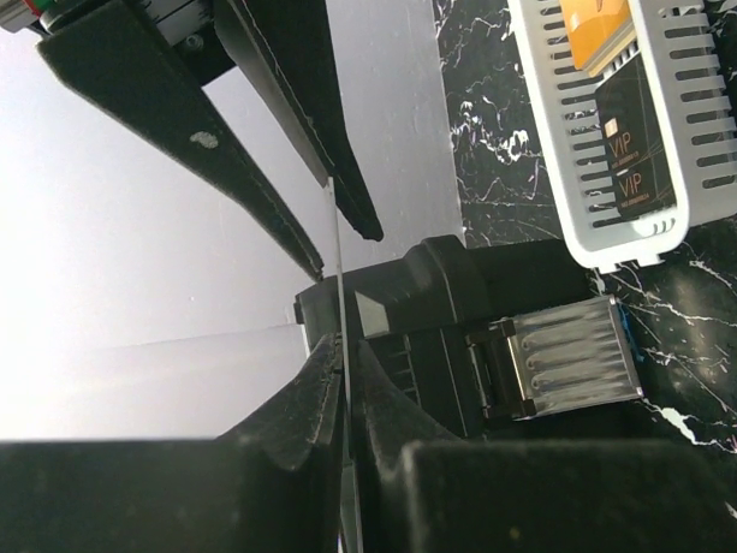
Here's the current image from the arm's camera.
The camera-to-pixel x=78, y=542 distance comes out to 0.029 metres.
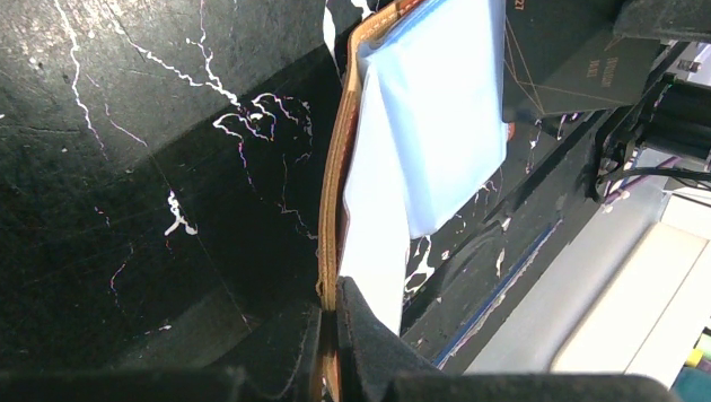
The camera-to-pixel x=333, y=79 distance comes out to 0.154 metres.
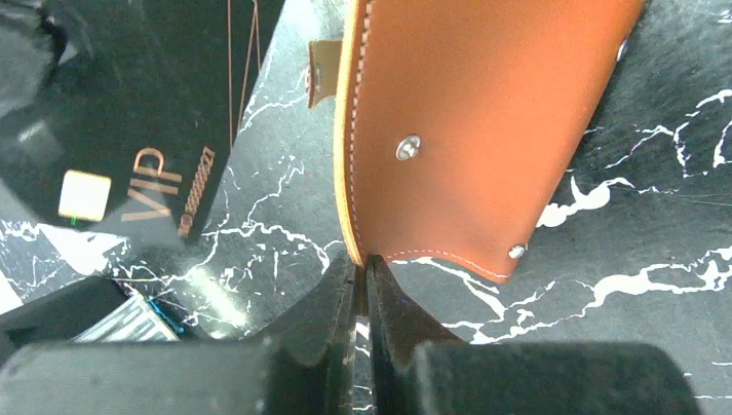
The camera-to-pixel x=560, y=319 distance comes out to 0.171 metres.
